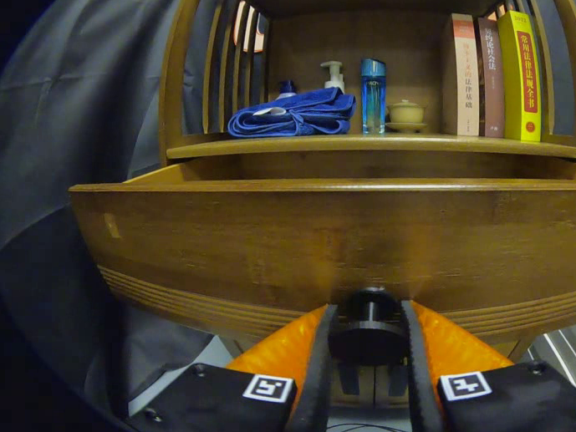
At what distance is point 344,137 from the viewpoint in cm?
26.9

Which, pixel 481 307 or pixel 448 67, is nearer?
pixel 481 307

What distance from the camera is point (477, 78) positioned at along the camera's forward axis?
0.32 metres

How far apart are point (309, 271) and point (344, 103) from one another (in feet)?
1.17

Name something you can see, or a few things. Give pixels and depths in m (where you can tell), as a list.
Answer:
- countertop (293, 147): 0.277 m
- small tan lidded pot (405, 114): 0.462 m
- round dark knob (368, 327)
- blue bottle (373, 96): 0.495 m
- white pump bottle (333, 75): 0.520 m
- wooden drawer (376, 239): 0.135 m

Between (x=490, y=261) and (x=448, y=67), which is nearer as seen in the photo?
(x=490, y=261)

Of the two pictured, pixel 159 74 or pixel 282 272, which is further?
pixel 159 74

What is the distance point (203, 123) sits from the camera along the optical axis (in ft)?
1.37

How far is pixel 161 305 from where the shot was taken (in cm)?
21.8

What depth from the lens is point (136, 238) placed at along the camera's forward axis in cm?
19.4

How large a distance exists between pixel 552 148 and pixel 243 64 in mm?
568

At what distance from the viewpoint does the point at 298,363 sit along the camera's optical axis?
9.4 centimetres

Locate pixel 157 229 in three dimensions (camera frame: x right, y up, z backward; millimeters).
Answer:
(-95, -12, -180)

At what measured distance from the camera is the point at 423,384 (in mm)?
64

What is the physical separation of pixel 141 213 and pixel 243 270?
0.293 ft

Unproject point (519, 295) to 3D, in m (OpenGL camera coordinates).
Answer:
(0.141, -0.064, -0.121)

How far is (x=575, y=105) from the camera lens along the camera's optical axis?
0.17m

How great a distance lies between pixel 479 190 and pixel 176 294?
225 mm
